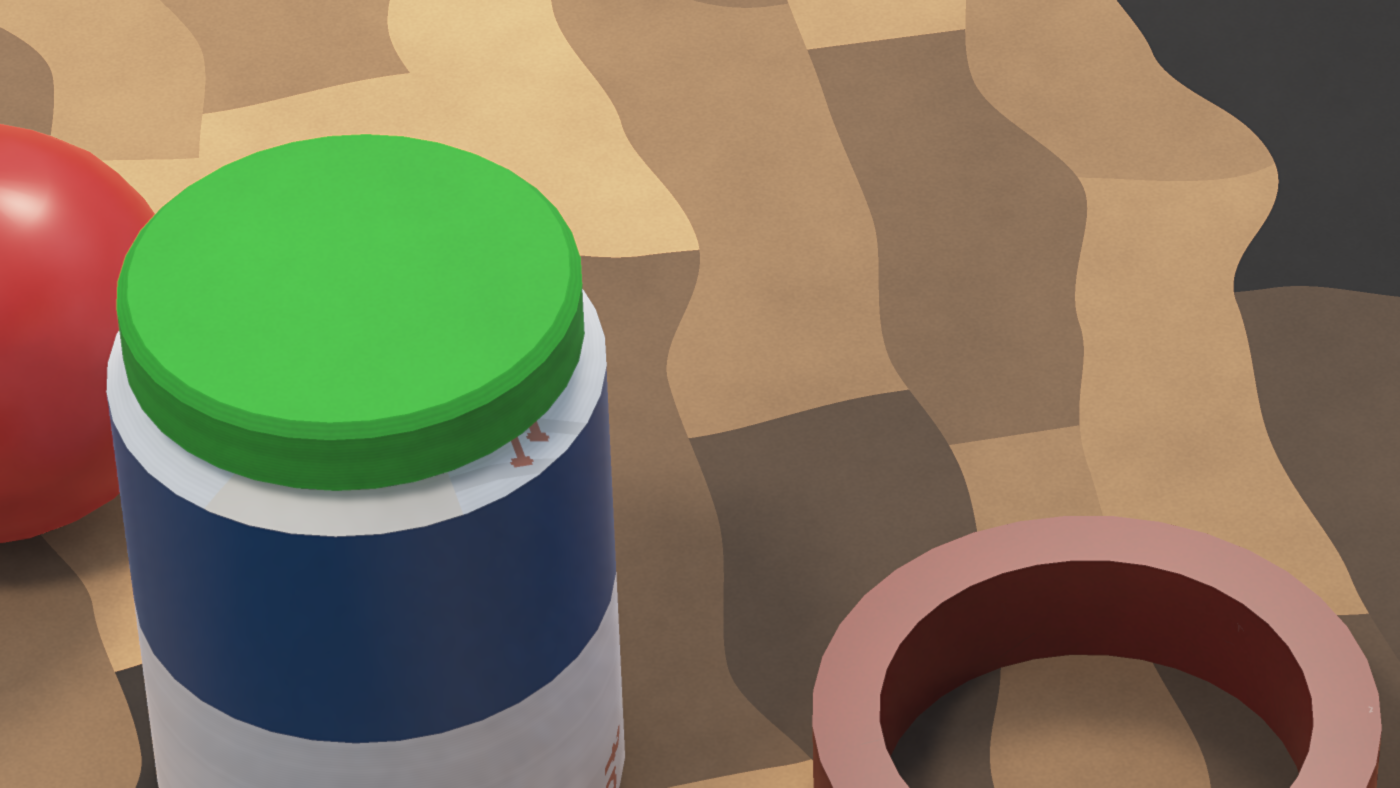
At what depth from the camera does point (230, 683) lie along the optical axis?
0.90 metres

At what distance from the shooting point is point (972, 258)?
42.11 inches

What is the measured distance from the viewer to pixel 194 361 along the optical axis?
871 mm

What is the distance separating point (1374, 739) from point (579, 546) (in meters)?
0.15

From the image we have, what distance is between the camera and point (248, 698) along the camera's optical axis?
2.953 feet

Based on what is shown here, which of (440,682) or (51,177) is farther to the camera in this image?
(51,177)

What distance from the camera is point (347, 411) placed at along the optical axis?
2.825 ft

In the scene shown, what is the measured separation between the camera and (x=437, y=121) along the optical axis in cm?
110.6

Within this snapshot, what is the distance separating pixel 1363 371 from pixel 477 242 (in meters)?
0.22

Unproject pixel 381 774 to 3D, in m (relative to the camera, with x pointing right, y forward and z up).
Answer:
(-0.054, 0.906, -0.064)

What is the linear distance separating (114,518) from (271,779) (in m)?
0.12

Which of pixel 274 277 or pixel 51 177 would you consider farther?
pixel 51 177

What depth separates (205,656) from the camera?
0.90 meters

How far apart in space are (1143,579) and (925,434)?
0.248ft

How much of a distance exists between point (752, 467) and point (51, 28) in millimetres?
203

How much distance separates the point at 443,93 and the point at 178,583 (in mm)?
241

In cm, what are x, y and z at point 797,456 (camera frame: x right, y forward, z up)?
(1.9, 102.7, -1.2)

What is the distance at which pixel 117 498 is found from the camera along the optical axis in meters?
1.02

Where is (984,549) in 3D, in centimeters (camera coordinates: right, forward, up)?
(5.2, 97.2, -2.8)

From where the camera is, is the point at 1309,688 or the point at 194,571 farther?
the point at 1309,688

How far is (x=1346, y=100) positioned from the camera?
3.622 feet
